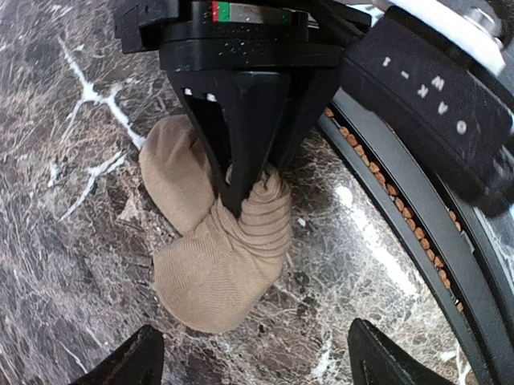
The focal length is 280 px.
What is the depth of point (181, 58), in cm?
6.9
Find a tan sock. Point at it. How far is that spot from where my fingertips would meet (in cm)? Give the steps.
Where the fingertips would meet: pixel (256, 339), depth ≈ 9.2 cm
Tan sock: pixel (213, 274), depth ≈ 12.8 cm
Forward = object depth − fingertip depth = 12.8 − 9.2 = 3.6 cm
Right of the fingertips ≈ -2.0 cm
Down from the fingertips ≈ -1.5 cm
Straight-line distance = √(forward² + right² + down²) = √(3.6² + (-2.0)² + (-1.5)²) = 4.4 cm
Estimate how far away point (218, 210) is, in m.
0.144
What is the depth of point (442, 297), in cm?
14.0
